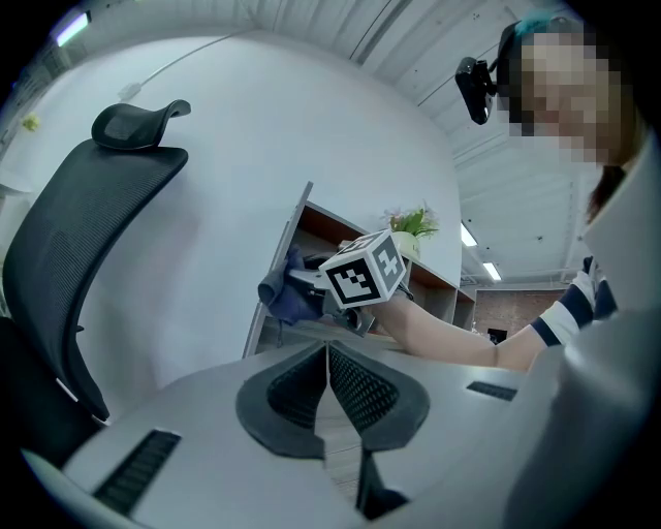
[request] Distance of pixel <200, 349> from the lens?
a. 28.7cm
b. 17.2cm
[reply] a.
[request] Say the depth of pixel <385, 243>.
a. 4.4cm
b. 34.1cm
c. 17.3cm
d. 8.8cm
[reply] c.
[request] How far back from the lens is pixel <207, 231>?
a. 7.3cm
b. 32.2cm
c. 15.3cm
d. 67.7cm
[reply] b.
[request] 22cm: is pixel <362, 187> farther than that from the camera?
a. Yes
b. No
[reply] a.
